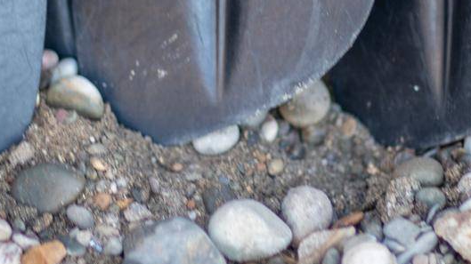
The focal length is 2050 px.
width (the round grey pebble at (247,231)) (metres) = 0.035
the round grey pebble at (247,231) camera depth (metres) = 1.107
